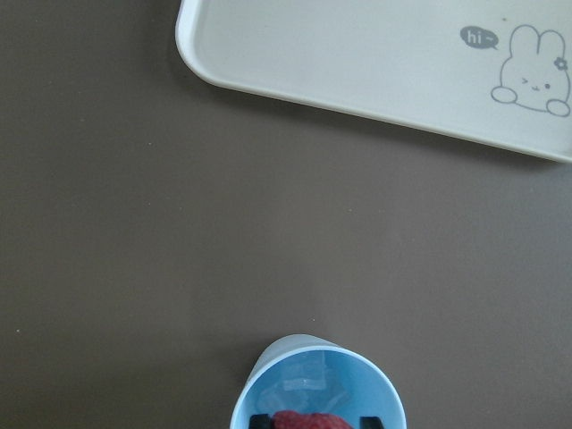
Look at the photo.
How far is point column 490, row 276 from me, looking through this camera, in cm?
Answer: 28.0 cm
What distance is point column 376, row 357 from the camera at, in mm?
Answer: 268 mm
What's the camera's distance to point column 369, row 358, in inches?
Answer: 10.5 in
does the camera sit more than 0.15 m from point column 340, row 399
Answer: Yes
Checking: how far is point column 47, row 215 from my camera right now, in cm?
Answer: 25.9 cm
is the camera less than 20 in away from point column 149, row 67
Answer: Yes
